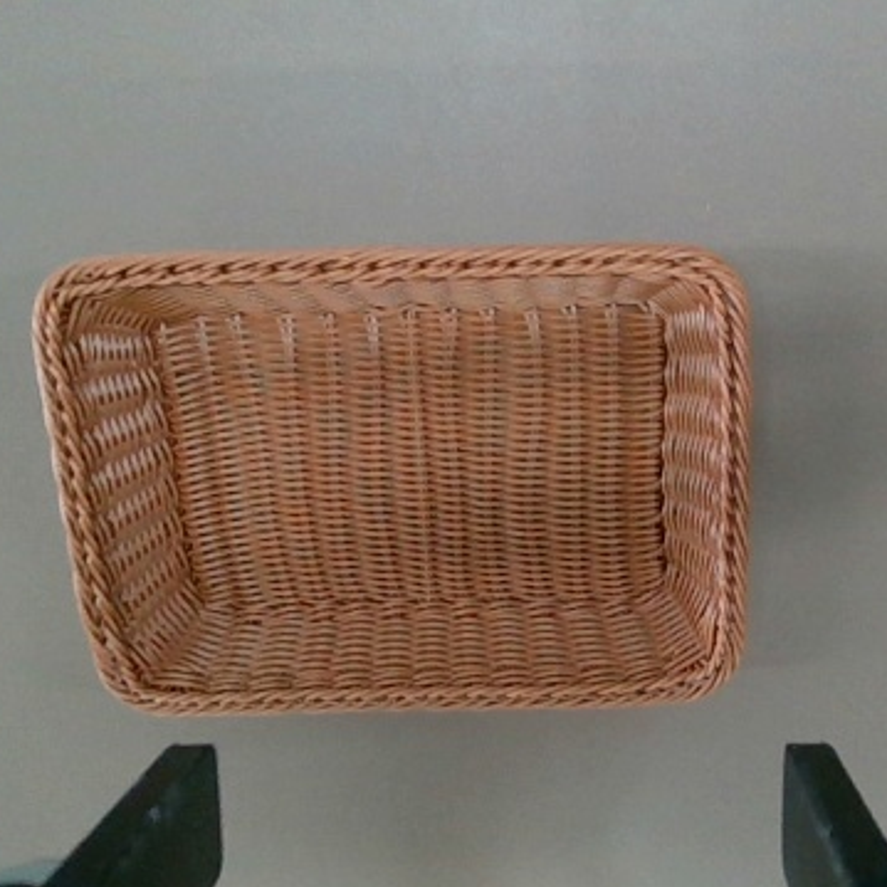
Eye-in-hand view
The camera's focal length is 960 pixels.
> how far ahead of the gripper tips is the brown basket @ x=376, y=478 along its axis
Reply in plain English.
Roughly 369 mm ahead of the tips.
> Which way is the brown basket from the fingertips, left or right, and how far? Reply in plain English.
Best guess: 94 mm to the left.
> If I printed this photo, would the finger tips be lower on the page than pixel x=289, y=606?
Yes.
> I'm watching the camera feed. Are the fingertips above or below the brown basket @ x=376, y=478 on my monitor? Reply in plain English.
The fingertips appear below the brown basket @ x=376, y=478 in the shot.
